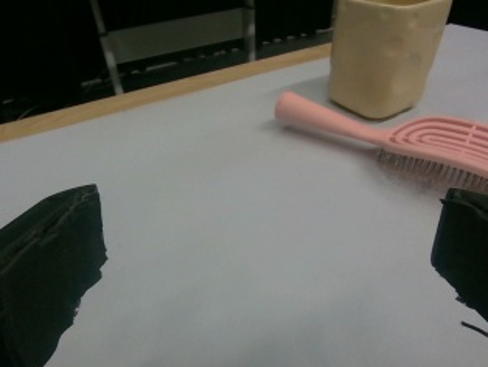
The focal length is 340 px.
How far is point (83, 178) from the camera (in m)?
0.30
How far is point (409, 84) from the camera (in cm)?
33.5
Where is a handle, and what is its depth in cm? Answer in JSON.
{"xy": [299, 112], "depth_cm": 32.2}
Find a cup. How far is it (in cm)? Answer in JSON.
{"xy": [387, 30], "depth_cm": 29.4}
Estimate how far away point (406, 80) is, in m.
0.33
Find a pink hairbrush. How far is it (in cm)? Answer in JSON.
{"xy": [454, 151], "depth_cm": 25.2}
